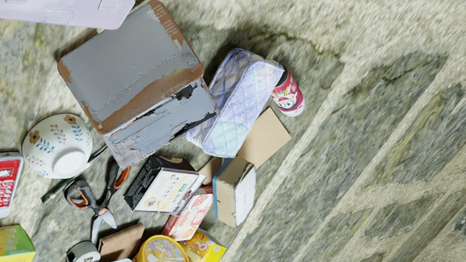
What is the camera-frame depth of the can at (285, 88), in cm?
113.7
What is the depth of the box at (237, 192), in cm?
124.8
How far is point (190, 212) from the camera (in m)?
1.278
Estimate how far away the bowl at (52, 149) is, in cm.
92.2
